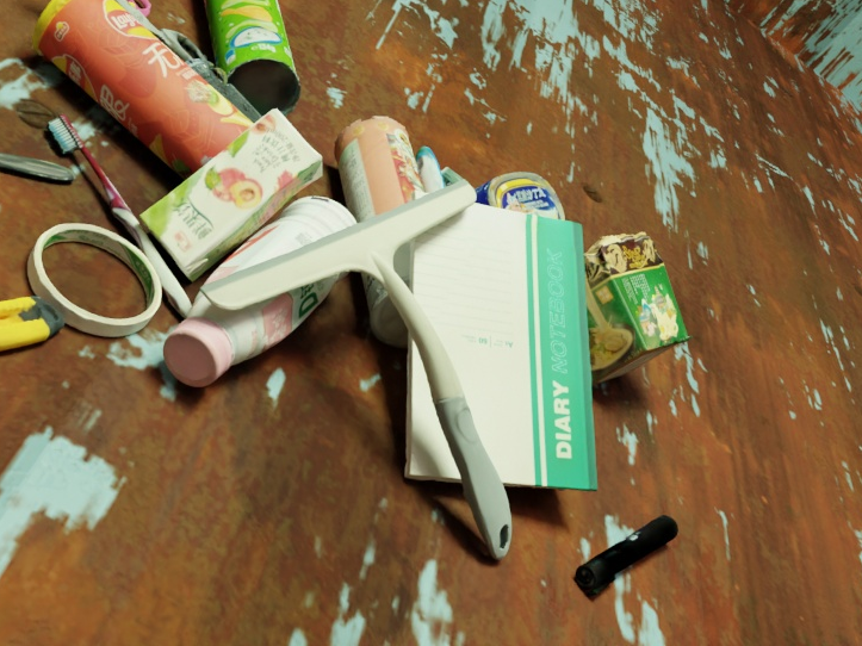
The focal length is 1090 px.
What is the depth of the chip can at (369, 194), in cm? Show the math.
Edges: (363, 119), (407, 344)
Actual span across the view ≈ 18.9 cm
Span in pixels = √((407 - 363)² + (344 - 119)²) = 229 px
Depth = focal length × actual span / span in pixels = 1090 × 18.9 / 229 = 90.0 cm
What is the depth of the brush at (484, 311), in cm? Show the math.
Edges: (516, 172), (514, 487)
Actual span across the view ≈ 25.7 cm
Span in pixels = √((516 - 514)² + (487 - 172)²) = 315 px
Depth = focal length × actual span / span in pixels = 1090 × 25.7 / 315 = 88.9 cm
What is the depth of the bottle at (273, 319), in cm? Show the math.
Edges: (172, 375), (351, 213)
Actual span across the view ≈ 16.4 cm
Span in pixels = √((351 - 172)² + (375 - 213)²) = 241 px
Depth = focal length × actual span / span in pixels = 1090 × 16.4 / 241 = 74.2 cm
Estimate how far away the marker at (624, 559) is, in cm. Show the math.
Edges: (578, 587), (673, 519)
Actual span across the view ≈ 8.7 cm
Span in pixels = √((673 - 578)² + (587 - 519)²) = 117 px
Depth = focal length × actual span / span in pixels = 1090 × 8.7 / 117 = 81.1 cm
